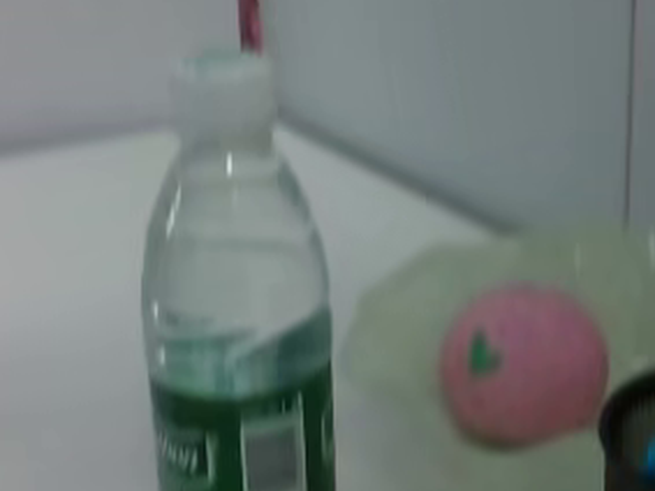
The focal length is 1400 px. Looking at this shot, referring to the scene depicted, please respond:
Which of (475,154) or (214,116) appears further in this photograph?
(475,154)

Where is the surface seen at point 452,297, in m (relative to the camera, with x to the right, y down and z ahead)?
(0.053, 0.022, 0.590)

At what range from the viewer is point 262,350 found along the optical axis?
43.1 centimetres

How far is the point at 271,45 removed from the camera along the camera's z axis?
3.290ft

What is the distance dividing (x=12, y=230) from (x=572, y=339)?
393 mm

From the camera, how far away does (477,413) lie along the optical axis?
1.786ft

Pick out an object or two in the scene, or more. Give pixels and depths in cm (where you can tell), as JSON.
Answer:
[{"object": "pink peach", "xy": [524, 367], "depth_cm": 53.3}, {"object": "clear water bottle", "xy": [244, 362]}]

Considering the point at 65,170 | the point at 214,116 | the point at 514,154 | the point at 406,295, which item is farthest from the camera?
the point at 65,170

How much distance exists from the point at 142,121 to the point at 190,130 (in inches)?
23.02

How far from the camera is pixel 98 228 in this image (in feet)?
2.667

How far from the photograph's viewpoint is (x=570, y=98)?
70.7 cm

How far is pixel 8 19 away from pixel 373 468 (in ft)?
1.621

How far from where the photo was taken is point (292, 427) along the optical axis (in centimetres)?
44.1

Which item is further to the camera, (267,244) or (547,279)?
(547,279)

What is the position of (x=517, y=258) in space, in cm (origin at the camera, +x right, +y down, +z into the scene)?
(8.4, 0.6, 61.8)

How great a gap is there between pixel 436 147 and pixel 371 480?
1.090 feet

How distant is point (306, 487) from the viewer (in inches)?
17.74

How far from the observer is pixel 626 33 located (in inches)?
25.83
